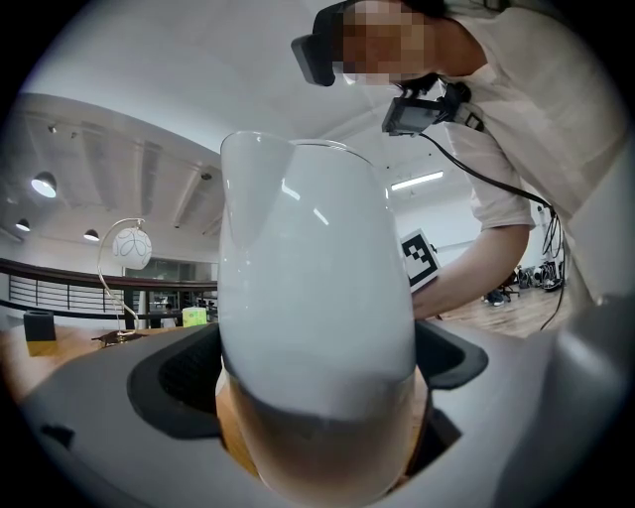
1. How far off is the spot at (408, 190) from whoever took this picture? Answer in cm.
Approximately 374.2 centimeters.
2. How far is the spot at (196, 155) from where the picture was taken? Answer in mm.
Approximately 1062 millimeters.
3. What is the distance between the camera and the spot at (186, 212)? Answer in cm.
Approximately 406.1 centimeters.
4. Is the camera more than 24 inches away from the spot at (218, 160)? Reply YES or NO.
YES.
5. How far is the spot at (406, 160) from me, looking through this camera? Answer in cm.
Approximately 299.2 centimeters.
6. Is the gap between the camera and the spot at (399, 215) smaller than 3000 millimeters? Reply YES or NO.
NO.
